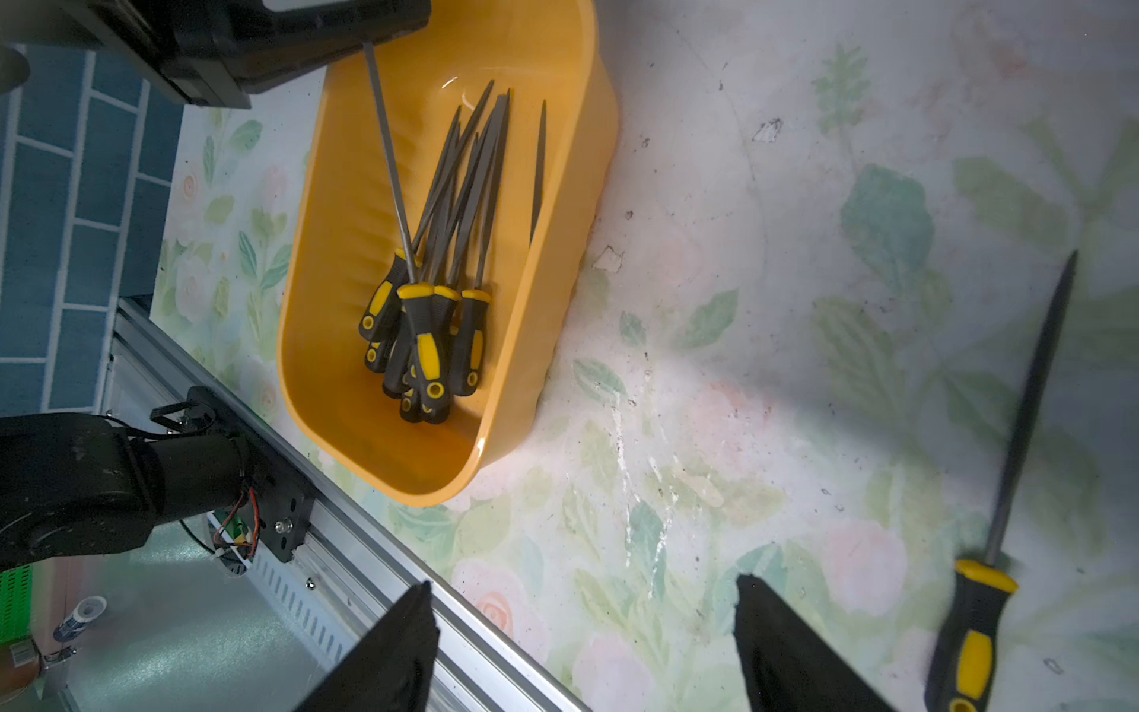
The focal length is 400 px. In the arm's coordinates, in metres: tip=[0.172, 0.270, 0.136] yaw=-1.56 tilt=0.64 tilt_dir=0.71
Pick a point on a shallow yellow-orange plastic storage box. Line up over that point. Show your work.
Shallow yellow-orange plastic storage box: pixel (528, 45)
Where the gripper would land: (677, 471)
Gap right in the picture: about -0.088 m
Gap up in the picture: about 0.231 m
Picture right, in the arm's axes = (cos(yaw), sin(yaw)) = (cos(-1.56), sin(-1.56)) = (0.011, -1.000)
Picture up, in the arm's axes = (-sin(yaw), cos(yaw)) = (1.000, 0.011)
Move = gap right * picture right + gap up * picture up = -0.088 * (0.011, -1.000) + 0.231 * (1.000, 0.011) = (0.230, 0.091) m
Goal = tip + move = (0.172, 0.270) + (0.230, 0.091) = (0.402, 0.361) m
Length of the move = sqrt(0.230^2 + 0.091^2) = 0.247 m
Lined up before moving (within 0.02 m)? 0.247 >= 0.02, so no
